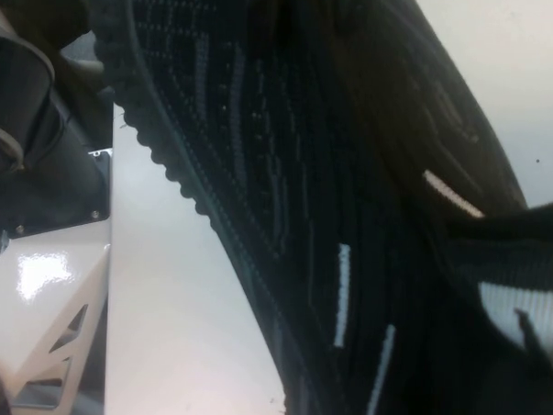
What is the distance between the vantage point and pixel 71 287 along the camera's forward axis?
1.519 feet

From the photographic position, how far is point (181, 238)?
0.477m

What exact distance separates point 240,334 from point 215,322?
23 millimetres

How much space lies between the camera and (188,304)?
0.441 meters

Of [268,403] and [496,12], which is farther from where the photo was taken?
[496,12]

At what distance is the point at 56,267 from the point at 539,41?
1.583 feet

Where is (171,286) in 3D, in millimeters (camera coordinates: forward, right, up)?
(453, -86, -66)

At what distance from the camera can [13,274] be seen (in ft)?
1.578

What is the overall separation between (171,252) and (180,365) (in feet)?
0.328

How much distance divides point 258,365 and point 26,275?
0.223 m

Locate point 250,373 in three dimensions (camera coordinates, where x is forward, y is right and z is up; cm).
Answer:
(40.4, -1.9, -12.2)

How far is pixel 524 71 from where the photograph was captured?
20.05 inches

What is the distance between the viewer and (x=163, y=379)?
415 millimetres

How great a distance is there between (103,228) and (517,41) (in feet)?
1.376

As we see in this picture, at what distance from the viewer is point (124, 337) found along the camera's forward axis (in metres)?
0.444

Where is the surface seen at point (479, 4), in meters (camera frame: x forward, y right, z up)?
(0.566, 0.203, 0.204)

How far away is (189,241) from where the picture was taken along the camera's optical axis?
1.552ft

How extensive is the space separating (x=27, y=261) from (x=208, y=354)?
194 mm

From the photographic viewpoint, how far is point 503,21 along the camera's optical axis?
0.546m
